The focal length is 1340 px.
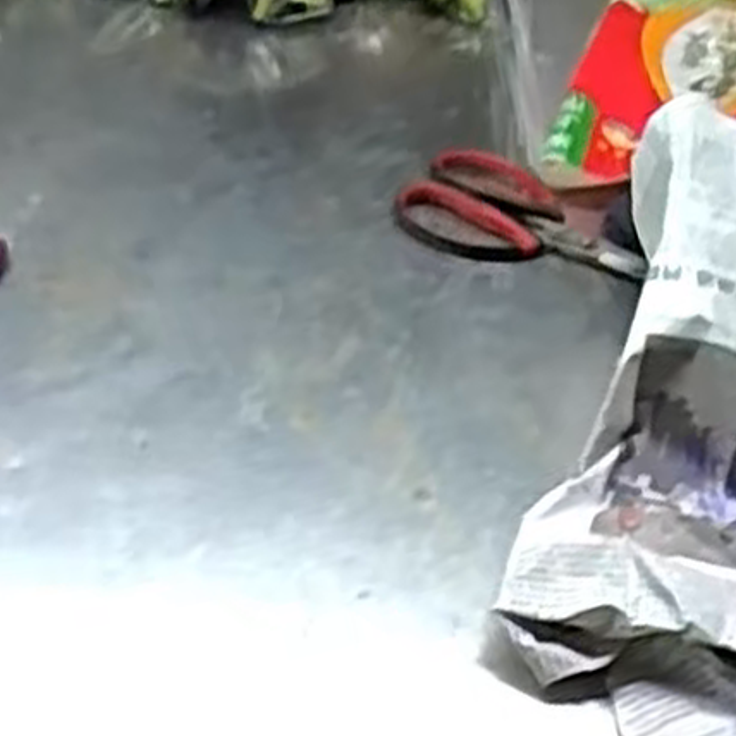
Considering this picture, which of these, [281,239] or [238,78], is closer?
[281,239]

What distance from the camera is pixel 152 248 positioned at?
0.789m

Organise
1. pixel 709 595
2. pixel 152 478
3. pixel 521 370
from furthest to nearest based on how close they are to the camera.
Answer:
1. pixel 521 370
2. pixel 152 478
3. pixel 709 595

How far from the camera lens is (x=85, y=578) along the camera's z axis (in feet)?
2.049

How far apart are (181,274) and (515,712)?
32.6 cm

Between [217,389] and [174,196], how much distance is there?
165 mm

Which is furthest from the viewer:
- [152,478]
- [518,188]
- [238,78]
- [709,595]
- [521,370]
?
[238,78]

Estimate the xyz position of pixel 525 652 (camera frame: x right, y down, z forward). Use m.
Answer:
(0.069, 0.125, 0.588)

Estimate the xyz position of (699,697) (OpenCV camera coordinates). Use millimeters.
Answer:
(143, 142, 579)

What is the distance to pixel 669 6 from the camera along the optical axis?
102.6 centimetres

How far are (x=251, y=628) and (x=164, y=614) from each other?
4.2 centimetres

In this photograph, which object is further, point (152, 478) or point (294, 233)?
point (294, 233)

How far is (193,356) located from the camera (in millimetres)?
730

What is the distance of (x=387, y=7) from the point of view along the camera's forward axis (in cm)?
101.4

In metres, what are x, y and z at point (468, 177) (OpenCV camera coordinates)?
(0.065, -0.122, 0.857)

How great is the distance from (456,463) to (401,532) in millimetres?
52

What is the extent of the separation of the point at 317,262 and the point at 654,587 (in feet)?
0.988

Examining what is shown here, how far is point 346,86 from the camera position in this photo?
0.968 metres

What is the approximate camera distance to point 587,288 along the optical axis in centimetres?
78.6

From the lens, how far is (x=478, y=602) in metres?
0.616

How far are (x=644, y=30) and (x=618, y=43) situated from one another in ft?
0.183

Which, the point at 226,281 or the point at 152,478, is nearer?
the point at 152,478

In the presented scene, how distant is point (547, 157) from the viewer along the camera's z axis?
835mm
